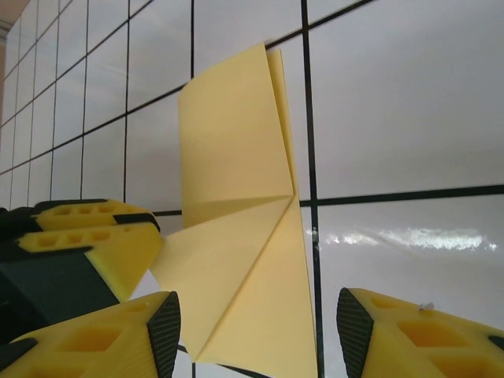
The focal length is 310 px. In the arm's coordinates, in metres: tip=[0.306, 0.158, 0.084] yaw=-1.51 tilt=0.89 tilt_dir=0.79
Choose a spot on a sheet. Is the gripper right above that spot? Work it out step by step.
Sheet: at (236, 150)
Spot straight below the gripper: (356, 280)
Error right in the picture ≈ -0.074 m
Error up in the picture ≈ 0.080 m
Picture right, in the arm's axes = (cos(yaw), sin(yaw)) = (cos(-1.51), sin(-1.51)) = (0.061, -0.998)
Picture up, in the arm's axes = (-sin(yaw), cos(yaw)) = (0.998, 0.061)
Move = error right × picture right + error up × picture up = -0.074 × (0.061, -0.998) + 0.080 × (0.998, 0.061) = (0.075, 0.079) m
Target = tip + move = (0.306, 0.158) + (0.075, 0.079) = (0.381, 0.237) m
Length of the move = √(0.075² + 0.079²) = 0.109 m
Lined up (within 0.02 m)? 0.109 ≥ 0.02, so no
